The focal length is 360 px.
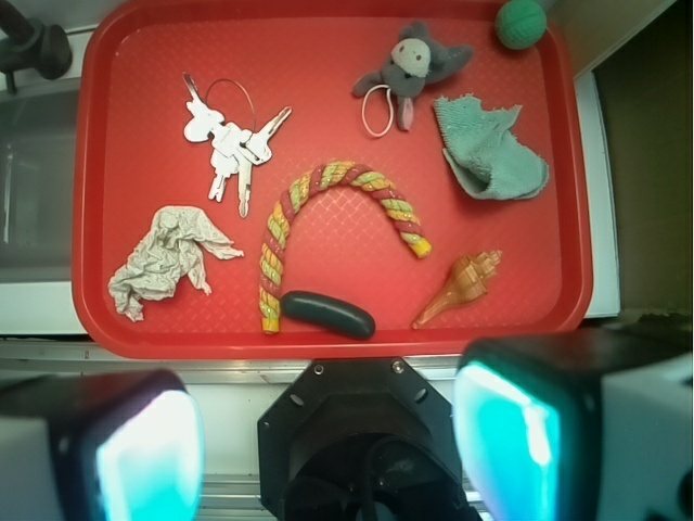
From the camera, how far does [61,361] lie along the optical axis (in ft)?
0.944

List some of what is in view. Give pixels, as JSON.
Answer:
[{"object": "striped candy-cane rope", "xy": [283, 234]}, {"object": "white paper", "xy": [164, 258]}]
